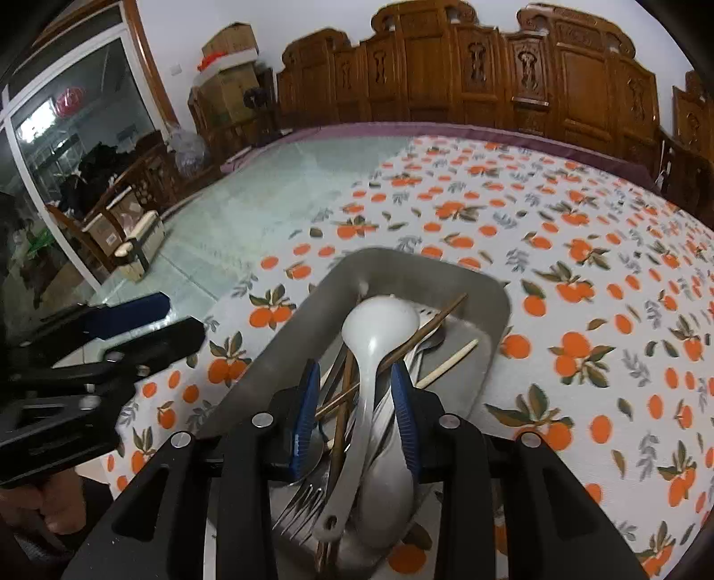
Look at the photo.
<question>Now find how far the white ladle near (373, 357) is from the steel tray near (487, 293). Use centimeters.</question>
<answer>8.4 centimeters.</answer>
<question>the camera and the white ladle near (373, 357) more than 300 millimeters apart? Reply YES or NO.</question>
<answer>NO.</answer>
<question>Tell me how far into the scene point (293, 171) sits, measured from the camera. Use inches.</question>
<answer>21.5 inches.</answer>
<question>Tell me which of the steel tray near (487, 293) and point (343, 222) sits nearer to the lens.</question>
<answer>The steel tray near (487, 293).</answer>
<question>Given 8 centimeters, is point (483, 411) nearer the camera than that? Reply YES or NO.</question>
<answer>NO.</answer>
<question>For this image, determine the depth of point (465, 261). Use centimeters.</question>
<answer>24.5 centimeters.</answer>
